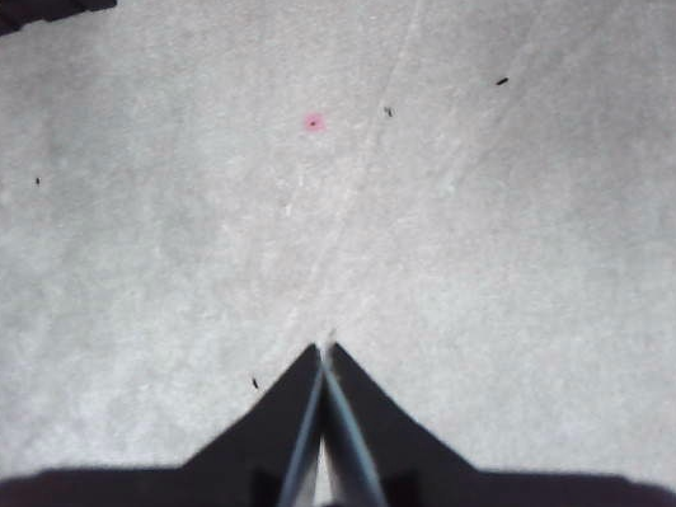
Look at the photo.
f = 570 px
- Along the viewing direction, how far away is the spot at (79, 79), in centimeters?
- 31.3cm
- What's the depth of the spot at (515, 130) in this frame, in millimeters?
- 265mm
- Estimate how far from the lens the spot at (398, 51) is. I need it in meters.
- 0.277m
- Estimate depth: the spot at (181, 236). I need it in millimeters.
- 301mm
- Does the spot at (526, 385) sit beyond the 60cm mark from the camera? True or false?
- False
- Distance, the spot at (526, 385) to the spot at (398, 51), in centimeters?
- 16.8cm
